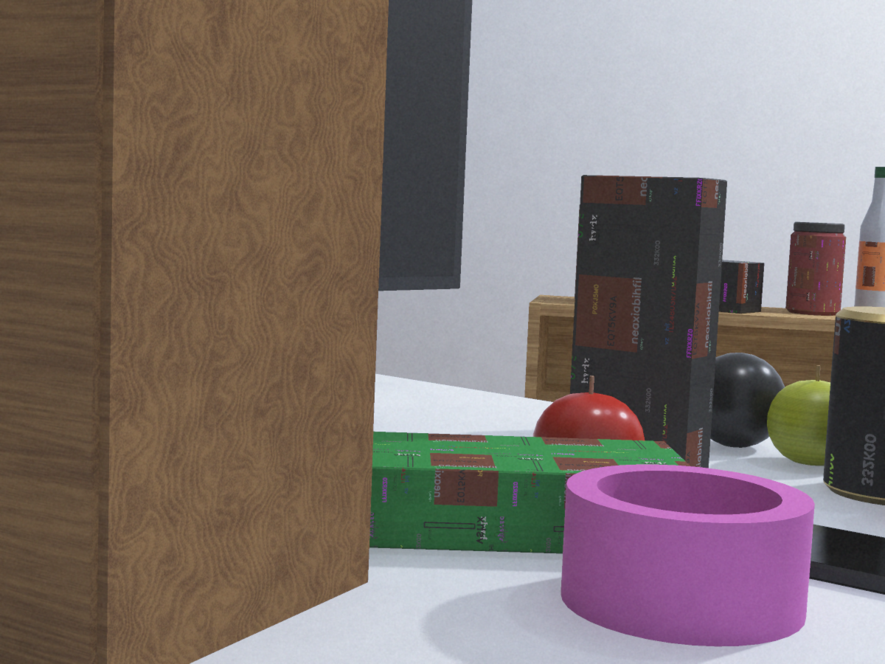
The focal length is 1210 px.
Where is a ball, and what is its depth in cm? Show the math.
Pixel: (743, 399)
Opposite edges: (745, 446), (751, 354)
Span in pixels = sqrt((751 - 745)**2 + (446 - 354)**2) = 92 px
Actual span ~ 6.4 cm
Distance from the camera = focal length * actual span / span in pixels = 1210 * 6.4 / 92 = 84.2 cm
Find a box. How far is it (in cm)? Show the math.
Pixel: (651, 302)
Opposite edges: (573, 314), (718, 323)
Span in pixels = sqrt((718 - 573)**2 + (323 - 314)**2) = 145 px
Actual span ~ 9.0 cm
Distance from the camera = focal length * actual span / span in pixels = 1210 * 9.0 / 145 = 75.1 cm
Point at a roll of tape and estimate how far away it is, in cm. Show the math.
Pixel: (687, 554)
Opposite edges: (563, 546), (809, 564)
Span in pixels = sqrt((809 - 563)**2 + (564 - 546)**2) = 247 px
Actual span ~ 9.8 cm
Distance from the camera = focal length * actual span / span in pixels = 1210 * 9.8 / 247 = 48.0 cm
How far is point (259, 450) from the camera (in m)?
0.45
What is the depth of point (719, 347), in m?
2.00
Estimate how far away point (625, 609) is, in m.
0.47
